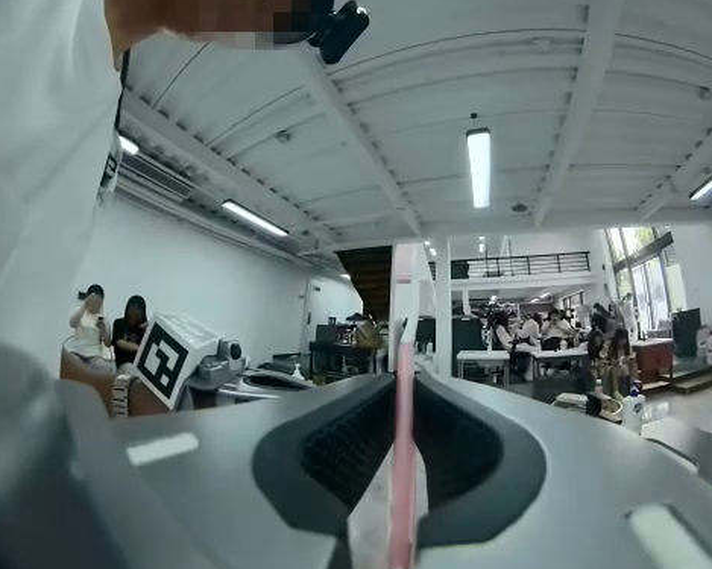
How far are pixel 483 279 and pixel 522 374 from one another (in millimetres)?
2413

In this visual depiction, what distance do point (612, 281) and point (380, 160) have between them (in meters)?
6.038

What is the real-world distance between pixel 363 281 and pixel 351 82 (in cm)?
416.0

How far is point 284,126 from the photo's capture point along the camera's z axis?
1.900 meters

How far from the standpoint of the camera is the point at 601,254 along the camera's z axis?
346.8 cm

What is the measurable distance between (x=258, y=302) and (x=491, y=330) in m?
4.547

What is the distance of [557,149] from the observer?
4.675 feet

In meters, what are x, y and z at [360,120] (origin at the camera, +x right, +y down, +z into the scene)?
(-0.018, -1.438, 1.752)

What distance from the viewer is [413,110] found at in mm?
1539

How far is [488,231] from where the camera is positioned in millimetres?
3134

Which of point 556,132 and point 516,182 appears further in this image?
point 516,182

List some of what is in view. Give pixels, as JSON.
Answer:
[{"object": "toothbrush", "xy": [401, 398]}]

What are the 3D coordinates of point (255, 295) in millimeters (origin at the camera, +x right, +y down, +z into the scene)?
(-2136, 240, 4888)

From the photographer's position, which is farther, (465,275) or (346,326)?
(465,275)

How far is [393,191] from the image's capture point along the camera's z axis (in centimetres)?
258.9

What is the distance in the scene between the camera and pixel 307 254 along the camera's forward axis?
4.763 m

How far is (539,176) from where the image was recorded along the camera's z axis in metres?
1.941

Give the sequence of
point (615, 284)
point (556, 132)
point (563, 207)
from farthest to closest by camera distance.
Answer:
point (615, 284), point (563, 207), point (556, 132)
